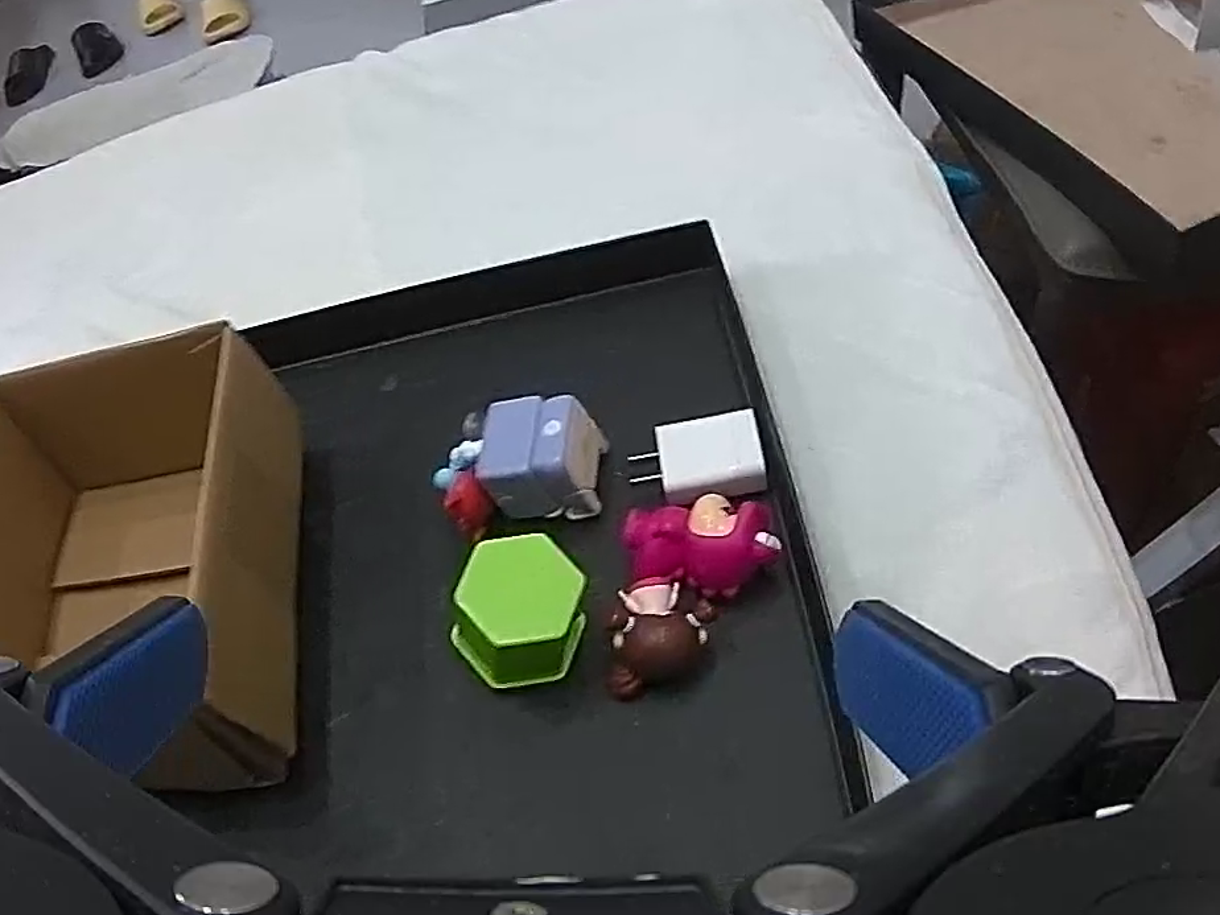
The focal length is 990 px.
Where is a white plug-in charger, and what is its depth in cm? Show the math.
Location: (711, 457)
Opposite edges: (660, 467), (762, 449)
Apparent span = sqrt((762 - 660)^2 + (467 - 449)^2) = 104 px
Actual span: about 4.7 cm
Distance = focal length * actual span / apparent span = 990 * 4.7 / 104 = 44.7 cm
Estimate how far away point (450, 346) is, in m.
0.545
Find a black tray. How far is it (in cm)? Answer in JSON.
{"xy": [737, 305], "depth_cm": 47.7}
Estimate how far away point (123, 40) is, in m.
2.169
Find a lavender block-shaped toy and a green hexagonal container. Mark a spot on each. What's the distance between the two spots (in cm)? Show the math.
Lavender block-shaped toy: at (532, 457), depth: about 43.0 cm
Green hexagonal container: at (519, 609), depth: about 37.3 cm
Gap across the image: about 5.5 cm
Depth gap = 43.0 - 37.3 = 5.7 cm
Distance = sqrt(gap across the image^2 + depth gap^2) = sqrt(5.5^2 + 5.7^2) = 7.9 cm
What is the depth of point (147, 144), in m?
0.821
